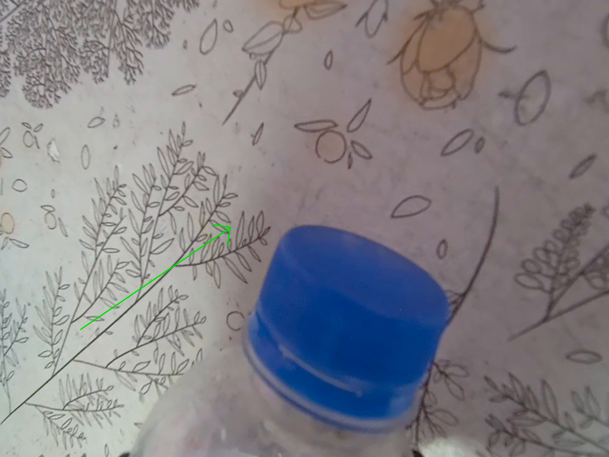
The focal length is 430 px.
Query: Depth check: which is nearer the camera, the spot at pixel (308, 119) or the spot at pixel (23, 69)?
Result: the spot at pixel (308, 119)
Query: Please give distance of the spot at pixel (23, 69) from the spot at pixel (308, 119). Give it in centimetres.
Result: approx. 11.1cm
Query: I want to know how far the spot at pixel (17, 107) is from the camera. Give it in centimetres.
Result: approx. 15.0cm
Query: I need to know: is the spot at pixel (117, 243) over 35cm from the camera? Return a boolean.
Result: false
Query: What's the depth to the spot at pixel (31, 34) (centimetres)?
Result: approx. 14.2cm
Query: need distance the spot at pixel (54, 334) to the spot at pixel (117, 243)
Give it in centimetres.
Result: approx. 5.4cm
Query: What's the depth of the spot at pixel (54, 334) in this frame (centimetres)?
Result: approx. 16.2cm
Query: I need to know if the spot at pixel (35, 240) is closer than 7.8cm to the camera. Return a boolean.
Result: false
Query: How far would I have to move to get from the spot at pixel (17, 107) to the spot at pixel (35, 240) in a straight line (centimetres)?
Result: approx. 4.6cm
